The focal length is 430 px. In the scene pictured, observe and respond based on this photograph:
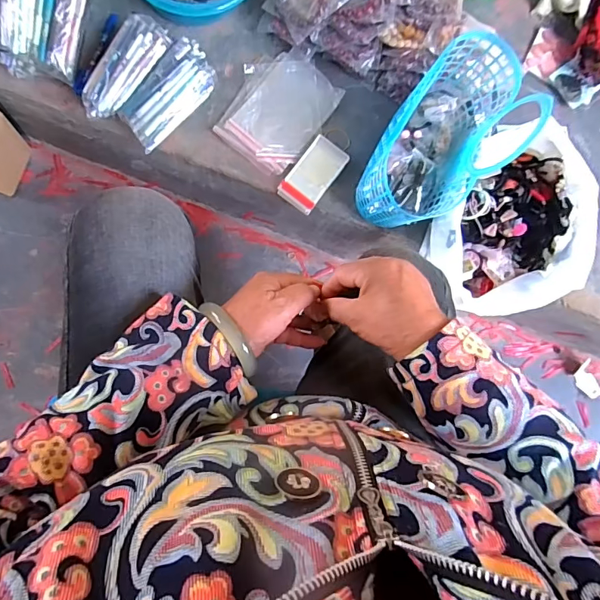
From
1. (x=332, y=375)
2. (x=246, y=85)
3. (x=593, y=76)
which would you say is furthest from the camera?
(x=593, y=76)

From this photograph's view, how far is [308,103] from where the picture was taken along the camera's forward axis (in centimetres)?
73.2

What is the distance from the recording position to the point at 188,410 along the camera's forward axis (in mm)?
310

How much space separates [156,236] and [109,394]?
141 millimetres

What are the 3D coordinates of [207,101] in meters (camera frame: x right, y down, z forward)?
(-0.156, -0.326, 0.692)

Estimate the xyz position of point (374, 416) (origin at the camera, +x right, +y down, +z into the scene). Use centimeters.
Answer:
(5.8, 9.7, 36.5)

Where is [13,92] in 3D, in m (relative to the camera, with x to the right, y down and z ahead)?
(-0.461, -0.332, 0.635)

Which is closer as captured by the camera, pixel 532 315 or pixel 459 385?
pixel 459 385

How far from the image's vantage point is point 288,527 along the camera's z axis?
20.5cm

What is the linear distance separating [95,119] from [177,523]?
65.9cm

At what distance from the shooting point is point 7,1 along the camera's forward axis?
0.540m

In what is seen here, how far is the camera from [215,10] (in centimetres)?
67.6

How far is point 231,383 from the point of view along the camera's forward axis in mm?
338

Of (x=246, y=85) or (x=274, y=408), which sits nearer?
(x=274, y=408)

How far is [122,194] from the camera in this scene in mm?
364

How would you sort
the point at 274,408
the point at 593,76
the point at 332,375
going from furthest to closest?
the point at 593,76 > the point at 332,375 > the point at 274,408

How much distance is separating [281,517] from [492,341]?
33.97 inches

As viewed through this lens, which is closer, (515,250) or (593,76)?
(515,250)

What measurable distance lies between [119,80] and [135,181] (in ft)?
0.791

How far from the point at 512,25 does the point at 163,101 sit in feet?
2.196

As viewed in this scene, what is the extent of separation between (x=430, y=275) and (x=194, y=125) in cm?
43.6

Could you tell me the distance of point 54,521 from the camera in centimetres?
19.5

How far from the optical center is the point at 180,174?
2.427 ft
